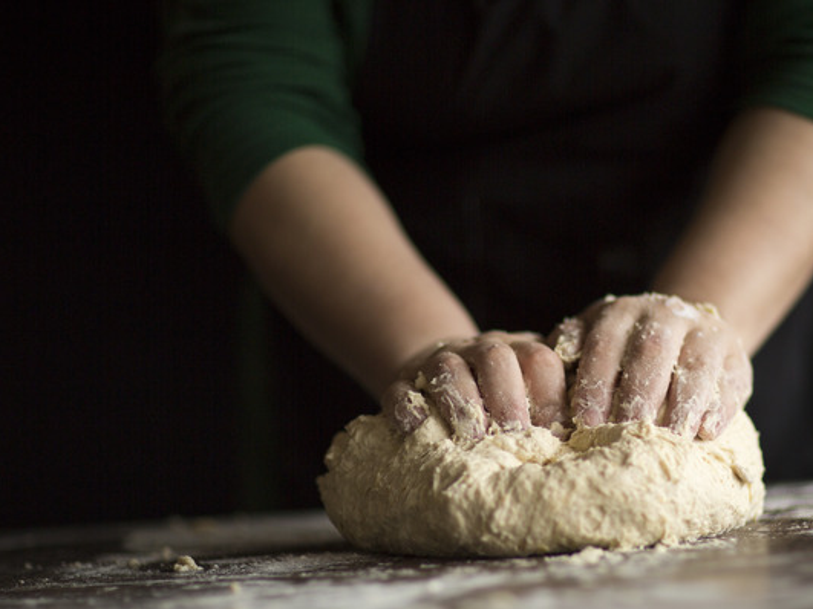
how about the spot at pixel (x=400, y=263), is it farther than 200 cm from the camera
Nope
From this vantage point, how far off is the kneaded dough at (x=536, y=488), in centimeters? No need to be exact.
Depth: 75 cm.
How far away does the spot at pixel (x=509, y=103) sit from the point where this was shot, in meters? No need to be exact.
Maybe 1.05 m.
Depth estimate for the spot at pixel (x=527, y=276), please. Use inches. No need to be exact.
It's roughly 43 in from the lens.
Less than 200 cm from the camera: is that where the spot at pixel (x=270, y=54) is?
Yep
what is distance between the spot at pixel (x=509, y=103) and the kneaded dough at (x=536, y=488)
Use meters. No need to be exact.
approx 0.37 m
